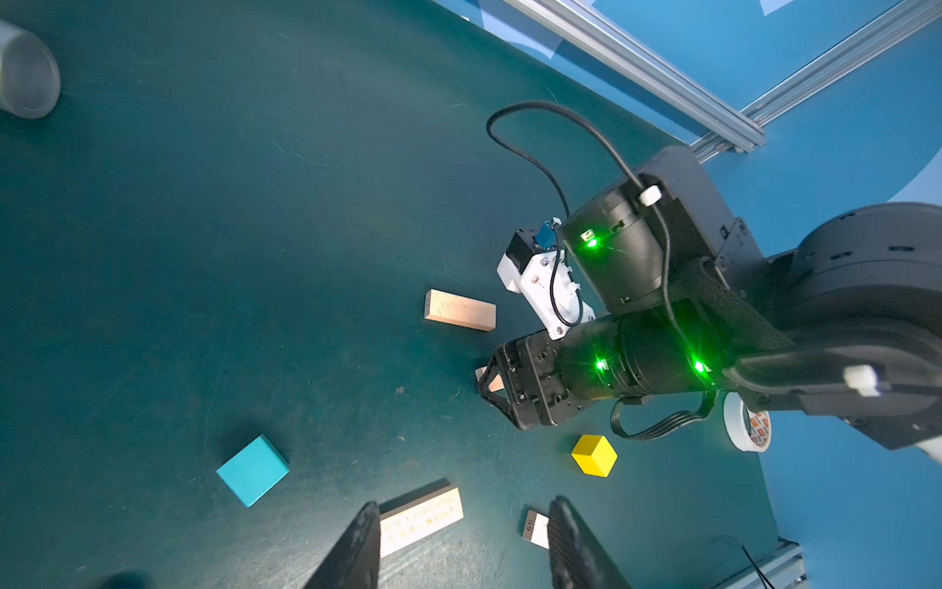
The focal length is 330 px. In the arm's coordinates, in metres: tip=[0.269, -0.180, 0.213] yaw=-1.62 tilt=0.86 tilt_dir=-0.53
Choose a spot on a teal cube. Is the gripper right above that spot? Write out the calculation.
Teal cube: pixel (256, 467)
Where the gripper would land: (342, 458)
Offset right in the image ~ -0.058 m
Offset up in the image ~ 0.000 m
Image right, in the arm's axes = (cos(yaw), sin(yaw)) = (cos(-1.62), sin(-1.62)) = (-0.049, -0.999)
Image up, in the arm's axes = (-sin(yaw), cos(yaw)) = (0.999, -0.049)
Move = offset right * image right + offset up * image up = -0.058 * (-0.049, -0.999) + 0.000 * (0.999, -0.049) = (0.003, 0.058) m
New position = tip + move = (0.269, -0.180) + (0.003, 0.058) = (0.272, -0.122) m
Length of the move = sqrt(0.003**2 + 0.058**2) = 0.058 m
Lined up (within 0.02 m)? 0.058 >= 0.02, so no
